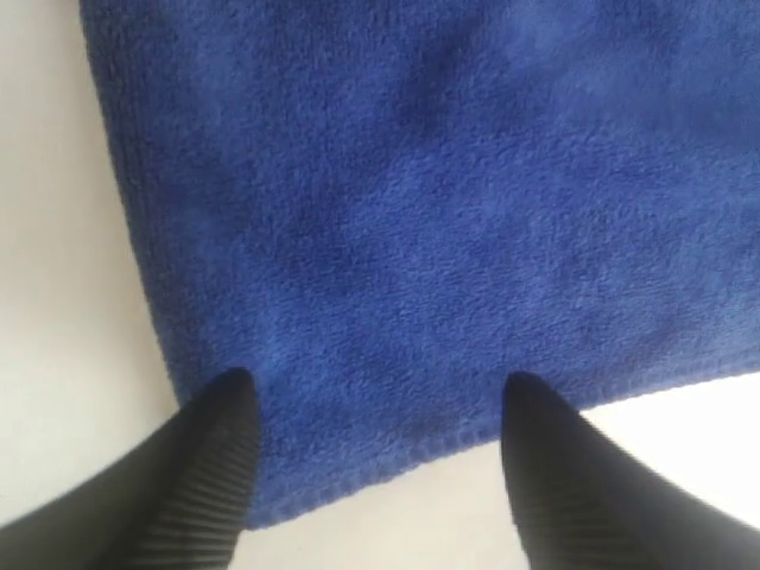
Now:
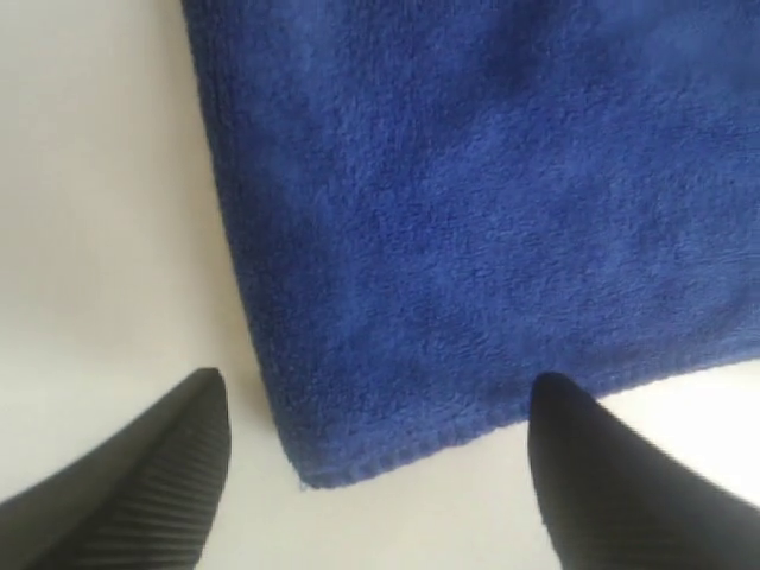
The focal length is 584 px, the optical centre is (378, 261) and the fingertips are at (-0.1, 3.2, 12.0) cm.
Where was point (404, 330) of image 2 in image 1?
[327, 372]
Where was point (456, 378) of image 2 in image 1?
[380, 416]
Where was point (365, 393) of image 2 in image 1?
[282, 437]
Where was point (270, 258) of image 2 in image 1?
[183, 310]
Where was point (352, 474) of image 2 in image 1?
[271, 517]
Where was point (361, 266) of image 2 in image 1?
[281, 311]
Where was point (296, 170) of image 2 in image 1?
[209, 222]
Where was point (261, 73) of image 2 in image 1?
[169, 131]
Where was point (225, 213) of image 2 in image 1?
[140, 268]
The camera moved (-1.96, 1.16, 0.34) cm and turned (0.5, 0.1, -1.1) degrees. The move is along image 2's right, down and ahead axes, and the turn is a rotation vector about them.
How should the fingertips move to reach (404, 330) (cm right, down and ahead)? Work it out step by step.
Match in image 1: (327, 372)
Lens distortion: small
With the camera's turn undone = (327, 372) rotated by (-0.5, -0.1, 1.1) degrees = (324, 376)
Disparity in x = 324 − 404 = -80 px
Pixels from centre = 324 − 378 = -54 px
Depth = (focal length × move right − pixels from centre × move ahead) ÷ disparity = (584 × (-1.96) − (-54) × 0.34) ÷ (-80) = (-1144.64 − (-18.36)) ÷ (-80) = -1126.28 ÷ (-80) = 14.1 cm
Right of the camera = (x − centre x) × depth ÷ focal length = (404 − 378) × 14.1 ÷ 584 = 0.6 cm
Down from the camera = (y − centre y) × depth ÷ focal length = (330 − 261) × 14.1 ÷ 584 = 1.7 cm
Offset = (right, down, depth) − fingertips = (0.6, 1.7, 14.1) − (-0.1, 3.2, 12.0) = (0.7, -1.5, 2.1) cm
Between the fingers? no
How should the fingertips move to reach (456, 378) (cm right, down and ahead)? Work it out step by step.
Match in image 1: (380, 416)
Lens distortion: small
With the camera's turn undone = (380, 416) rotated by (-0.5, -0.1, 1.1) degrees = (376, 421)
Disparity in x = 376 − 456 = -80 px
Pixels from centre = 376 − 378 = -2 px
Depth = (focal length × move right − pixels from centre × move ahead) ÷ disparity = (584 × (-1.96) − (-2) × 0.34) ÷ (-80) = (-1144.64 − (-0.68)) ÷ (-80) = -1143.96 ÷ (-80) = 14.3 cm
Right of the camera = (x − centre x) × depth ÷ focal length = (456 − 378) × 14.3 ÷ 584 = 1.9 cm
Down from the camera = (y − centre y) × depth ÷ focal length = (378 − 261) × 14.3 ÷ 584 = 2.9 cm
Offset = (right, down, depth) − fingertips = (1.9, 2.9, 14.3) − (-0.1, 3.2, 12.0) = (2.0, -0.3, 2.3) cm
Between the fingers? no
